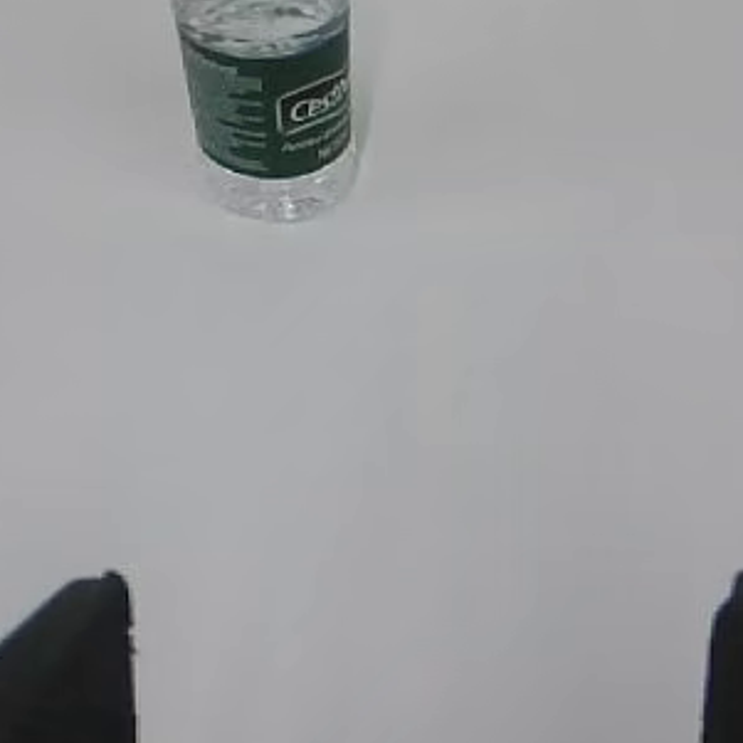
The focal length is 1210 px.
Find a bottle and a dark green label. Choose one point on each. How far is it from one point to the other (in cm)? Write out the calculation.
Bottle: at (260, 3), depth ≈ 39.2 cm
Dark green label: at (272, 119), depth ≈ 42.0 cm
Gap across the image ≈ 3.2 cm
Depth gap = 42.0 - 39.2 = 2.8 cm
Straight-line distance = sqrt(gap across the image^2 + depth gap^2) = sqrt(3.2^2 + 2.8^2) = 4.3 cm
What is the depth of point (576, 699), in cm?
34.6
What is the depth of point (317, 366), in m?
0.420
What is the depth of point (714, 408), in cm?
41.1
